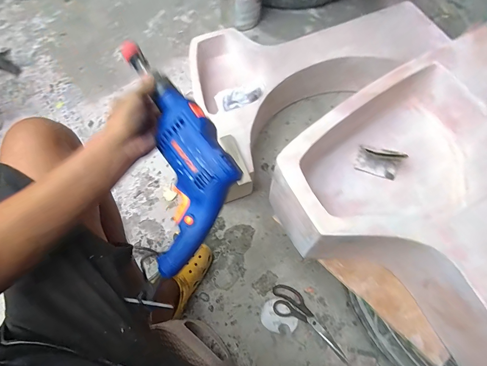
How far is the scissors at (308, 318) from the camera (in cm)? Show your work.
Opposite edges: (272, 307), (348, 362)
Actual span across the view ≈ 23.5 cm
Span in pixels = √((348 - 272)² + (362 - 307)²) = 94 px
Focal length ≈ 280 px
Depth = focal length × actual span / span in pixels = 280 × 23.5 / 94 = 70.0 cm
